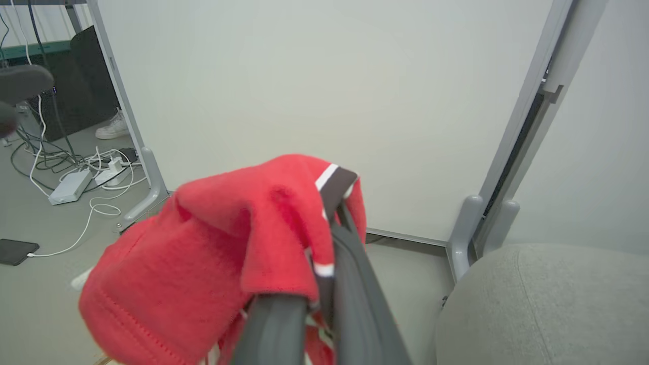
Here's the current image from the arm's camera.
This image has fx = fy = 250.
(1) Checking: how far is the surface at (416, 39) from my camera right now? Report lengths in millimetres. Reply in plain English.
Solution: The z-distance from the camera to the surface at (416, 39) is 450mm.
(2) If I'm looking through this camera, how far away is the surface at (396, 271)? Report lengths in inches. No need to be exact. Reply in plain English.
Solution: From the lens, the surface at (396, 271) is about 27in away.
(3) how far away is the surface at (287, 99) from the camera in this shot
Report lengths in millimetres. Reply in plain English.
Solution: Relative to the camera, the surface at (287, 99) sits at a depth of 576mm.
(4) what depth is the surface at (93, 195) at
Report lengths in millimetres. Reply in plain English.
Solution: The depth of the surface at (93, 195) is 961mm.
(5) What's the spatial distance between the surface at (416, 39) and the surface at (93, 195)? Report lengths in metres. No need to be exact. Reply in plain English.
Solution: The surface at (416, 39) and the surface at (93, 195) sit about 1.24m from each other.
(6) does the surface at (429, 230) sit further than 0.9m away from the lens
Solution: no
